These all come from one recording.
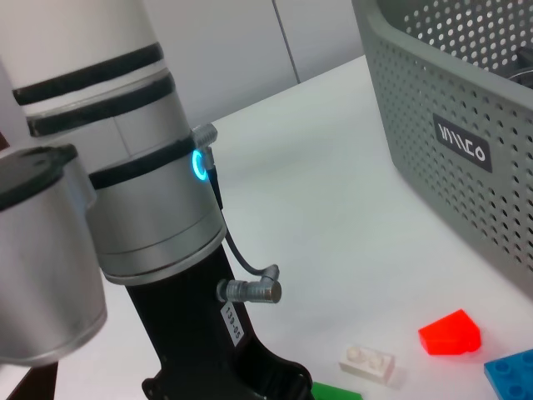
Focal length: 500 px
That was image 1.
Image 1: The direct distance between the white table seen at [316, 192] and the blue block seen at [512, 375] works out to 24.6 cm.
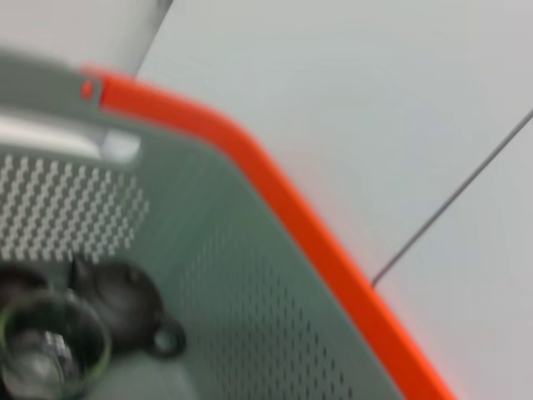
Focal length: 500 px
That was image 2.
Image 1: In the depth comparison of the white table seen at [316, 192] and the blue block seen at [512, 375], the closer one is the blue block.
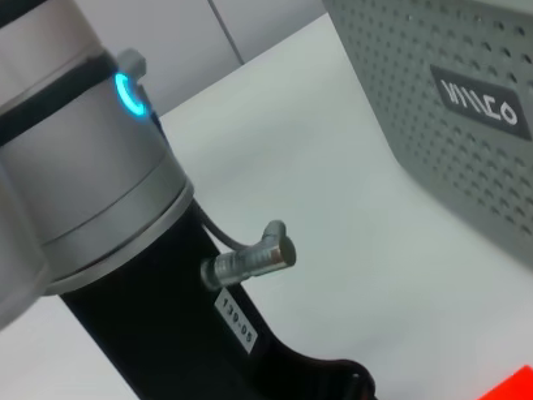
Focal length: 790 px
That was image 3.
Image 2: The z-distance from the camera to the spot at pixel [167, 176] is 41.1 cm.
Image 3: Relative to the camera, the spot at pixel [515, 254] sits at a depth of 35.6 cm.
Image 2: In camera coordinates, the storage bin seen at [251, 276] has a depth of 39.9 cm.
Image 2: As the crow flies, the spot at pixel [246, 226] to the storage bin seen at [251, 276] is 3.9 cm.
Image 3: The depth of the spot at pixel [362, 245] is 42.7 cm.
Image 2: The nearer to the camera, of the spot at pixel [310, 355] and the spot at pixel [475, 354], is the spot at pixel [475, 354].
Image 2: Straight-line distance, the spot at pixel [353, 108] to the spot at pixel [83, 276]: 25.0 cm.
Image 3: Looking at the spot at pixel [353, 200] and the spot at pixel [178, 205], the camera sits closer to the spot at pixel [178, 205].
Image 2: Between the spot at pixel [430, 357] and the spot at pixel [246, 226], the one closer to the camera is the spot at pixel [430, 357].
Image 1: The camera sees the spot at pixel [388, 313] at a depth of 35.1 cm.
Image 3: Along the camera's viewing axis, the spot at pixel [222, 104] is 64.0 cm out.
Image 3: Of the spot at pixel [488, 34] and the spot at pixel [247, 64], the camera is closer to the spot at pixel [488, 34].
